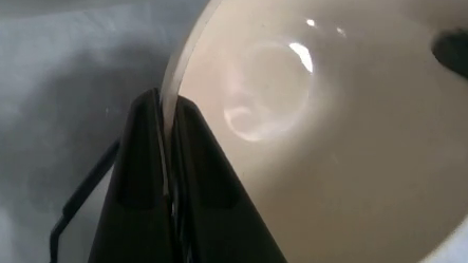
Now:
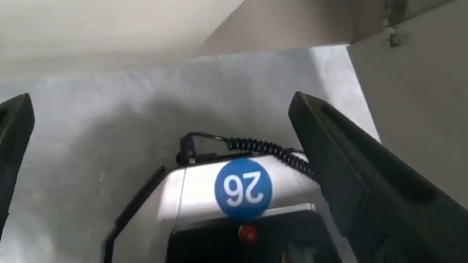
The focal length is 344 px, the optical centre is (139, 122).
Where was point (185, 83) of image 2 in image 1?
[159, 22]
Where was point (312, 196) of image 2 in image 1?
hidden
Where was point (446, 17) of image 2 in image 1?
out of view
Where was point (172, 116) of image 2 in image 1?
[144, 65]
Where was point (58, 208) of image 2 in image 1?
[12, 179]
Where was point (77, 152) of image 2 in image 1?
[29, 114]
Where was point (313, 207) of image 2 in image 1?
hidden
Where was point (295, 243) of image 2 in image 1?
hidden
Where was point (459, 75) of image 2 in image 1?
out of view
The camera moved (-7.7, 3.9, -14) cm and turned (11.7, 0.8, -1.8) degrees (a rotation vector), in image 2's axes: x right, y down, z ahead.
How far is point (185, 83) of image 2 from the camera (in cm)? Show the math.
Same point in image 1: (159, 22)
Lens distortion: small
Without the rotation = (159, 22) rotated by (-11.7, -0.8, 1.8) degrees = (155, 95)
Parallax in x = 155 - 185 = -30 px
Pixels from centre = 155 - 139 = 16 px
Depth = (focal length * move right - pixels from centre * move ahead) / parallax = (344 * (-7.7) - 16 * (-14)) / (-30) = (-2648.8 - (-224)) / (-30) = -2424.8 / (-30) = 80.8 cm
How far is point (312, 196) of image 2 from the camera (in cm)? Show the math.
Same point in image 1: hidden, so can't triangulate
Estimated depth ~ 57.2 cm
